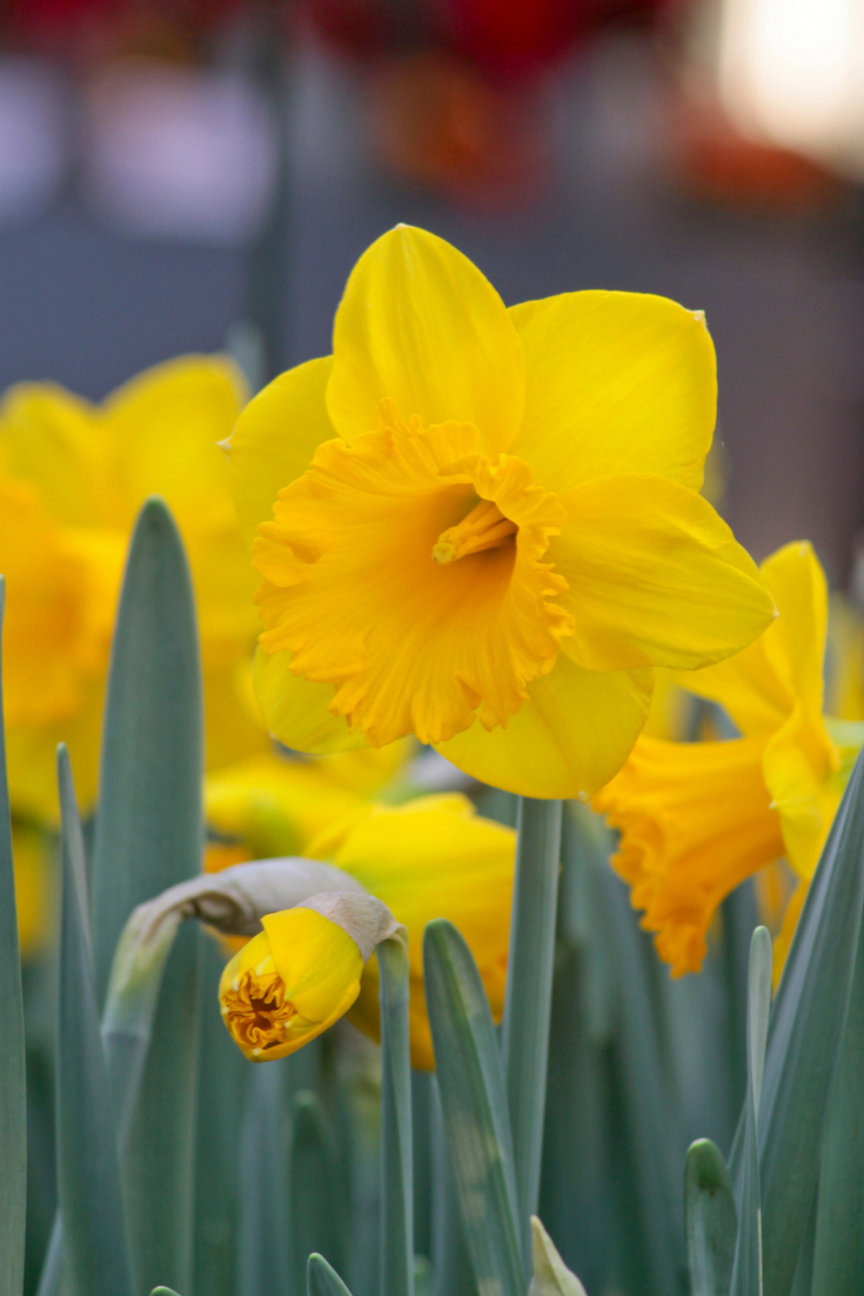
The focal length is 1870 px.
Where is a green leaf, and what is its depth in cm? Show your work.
Pixel: (147, 736)
Edge pixels: (104, 1001), (162, 503)
Size in pixels = √((162 − 104)² + (1001 − 503)²) = 501 px
Real size ≈ 9.2 cm
Depth = focal length × real size / size in pixels = 1870 × 9.2 / 501 = 34.3 cm
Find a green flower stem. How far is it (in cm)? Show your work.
Pixel: (530, 995)
Edge pixels: (526, 1271), (537, 801)
Size in pixels = √((537 − 526)² + (1271 − 801)²) = 470 px
Real size ≈ 7.7 cm
Depth = focal length × real size / size in pixels = 1870 × 7.7 / 470 = 30.6 cm
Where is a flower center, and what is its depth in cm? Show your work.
Pixel: (407, 596)
Edge pixels: (355, 439), (471, 723)
Size in pixels = √((471 − 355)² + (723 − 439)²) = 307 px
Real size ≈ 5.0 cm
Depth = focal length × real size / size in pixels = 1870 × 5.0 / 307 = 30.5 cm
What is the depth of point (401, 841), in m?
0.337
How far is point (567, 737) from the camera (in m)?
0.301
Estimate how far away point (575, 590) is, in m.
0.300
